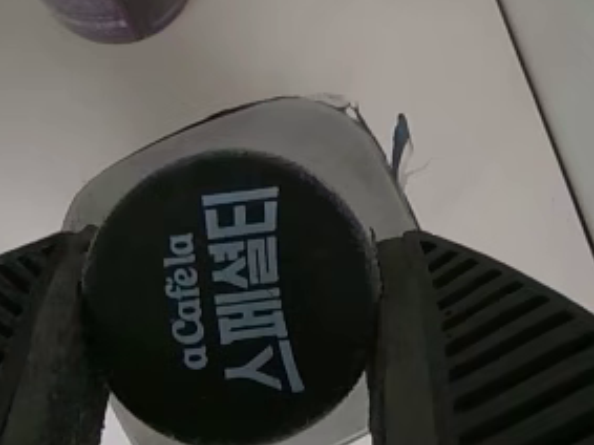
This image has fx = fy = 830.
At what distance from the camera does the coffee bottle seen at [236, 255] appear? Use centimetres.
10.2 centimetres
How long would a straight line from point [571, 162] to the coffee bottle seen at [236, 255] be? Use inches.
8.6 inches
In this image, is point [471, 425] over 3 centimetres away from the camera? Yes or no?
yes
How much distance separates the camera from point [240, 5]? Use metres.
0.294 metres
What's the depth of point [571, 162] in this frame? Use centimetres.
29.2 centimetres
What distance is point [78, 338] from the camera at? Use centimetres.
10.2 centimetres
